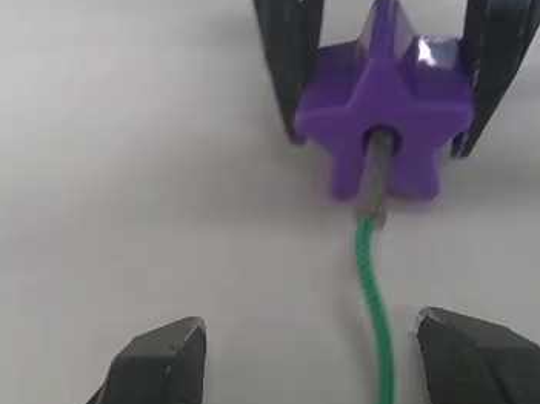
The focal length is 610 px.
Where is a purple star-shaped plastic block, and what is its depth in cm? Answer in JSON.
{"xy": [397, 80], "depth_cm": 10.0}
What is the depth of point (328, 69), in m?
0.117
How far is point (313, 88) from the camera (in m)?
0.116
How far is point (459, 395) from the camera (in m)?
0.078
